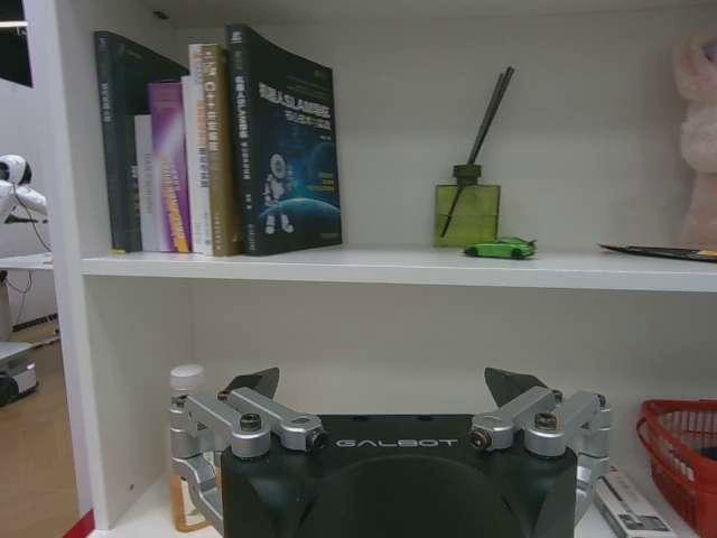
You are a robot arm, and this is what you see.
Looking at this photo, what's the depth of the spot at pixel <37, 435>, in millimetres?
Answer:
around 2166 millimeters
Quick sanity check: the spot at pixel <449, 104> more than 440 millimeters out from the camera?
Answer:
yes
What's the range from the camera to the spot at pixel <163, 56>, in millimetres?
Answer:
around 583 millimeters
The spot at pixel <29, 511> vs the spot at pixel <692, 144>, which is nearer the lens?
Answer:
the spot at pixel <692, 144>
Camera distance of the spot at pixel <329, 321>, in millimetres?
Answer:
around 709 millimeters
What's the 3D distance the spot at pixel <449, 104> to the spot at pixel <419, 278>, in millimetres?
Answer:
around 323 millimeters
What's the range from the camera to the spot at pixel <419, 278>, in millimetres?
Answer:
around 441 millimeters
